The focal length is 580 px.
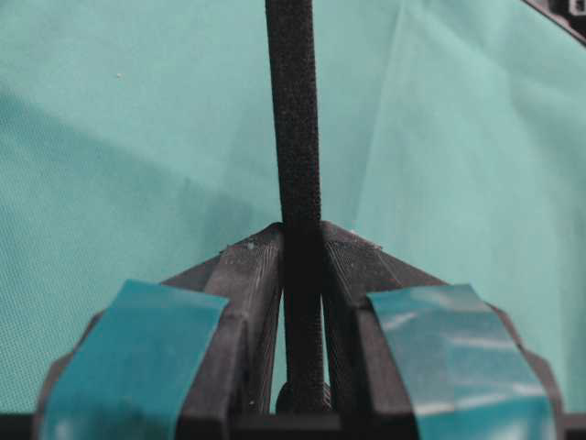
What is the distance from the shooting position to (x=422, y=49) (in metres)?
0.487

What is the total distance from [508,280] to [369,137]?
0.458 ft

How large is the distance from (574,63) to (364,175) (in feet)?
1.100

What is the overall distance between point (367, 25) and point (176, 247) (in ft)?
0.882

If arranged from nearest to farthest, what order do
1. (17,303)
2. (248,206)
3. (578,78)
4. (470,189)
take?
(17,303) < (248,206) < (470,189) < (578,78)

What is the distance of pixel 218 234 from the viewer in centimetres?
31.1

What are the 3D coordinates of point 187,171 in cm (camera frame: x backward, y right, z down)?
(-31.8, -5.2, -2.4)

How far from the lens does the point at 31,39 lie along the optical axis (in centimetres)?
30.8

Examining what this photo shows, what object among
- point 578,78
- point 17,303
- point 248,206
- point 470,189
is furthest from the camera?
point 578,78

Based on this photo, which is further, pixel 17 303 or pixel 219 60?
pixel 219 60

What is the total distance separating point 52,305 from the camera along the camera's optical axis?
10.04 inches

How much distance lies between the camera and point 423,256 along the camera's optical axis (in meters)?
0.375

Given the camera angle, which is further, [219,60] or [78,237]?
[219,60]

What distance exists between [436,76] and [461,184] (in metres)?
0.104

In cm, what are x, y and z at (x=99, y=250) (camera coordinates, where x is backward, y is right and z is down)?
(-27.5, -8.7, 1.6)

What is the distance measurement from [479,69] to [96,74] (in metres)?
0.340

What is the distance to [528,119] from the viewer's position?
516 millimetres

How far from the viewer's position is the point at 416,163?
41.4 centimetres

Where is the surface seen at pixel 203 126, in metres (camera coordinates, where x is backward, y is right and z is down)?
(-0.337, -0.046, -0.051)

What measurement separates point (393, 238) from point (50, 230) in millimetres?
204

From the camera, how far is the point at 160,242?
0.292m

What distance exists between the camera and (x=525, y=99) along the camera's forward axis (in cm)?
52.7
